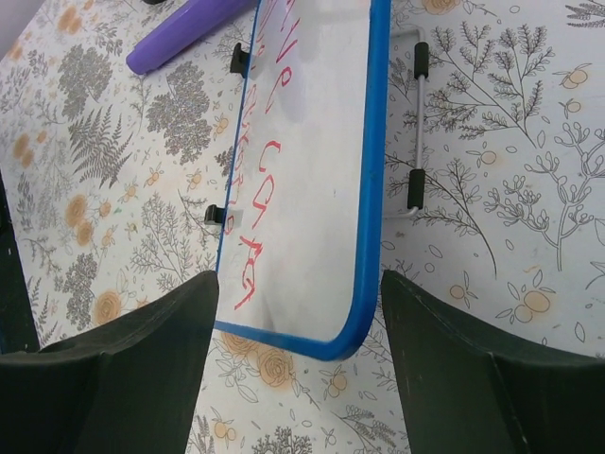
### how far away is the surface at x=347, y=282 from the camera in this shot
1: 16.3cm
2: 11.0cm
2: 11.0cm

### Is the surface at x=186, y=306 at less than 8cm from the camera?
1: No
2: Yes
1: No

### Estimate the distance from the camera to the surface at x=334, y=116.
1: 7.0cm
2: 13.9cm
2: 13.9cm

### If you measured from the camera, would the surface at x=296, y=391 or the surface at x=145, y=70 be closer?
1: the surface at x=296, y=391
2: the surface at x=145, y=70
1: the surface at x=296, y=391

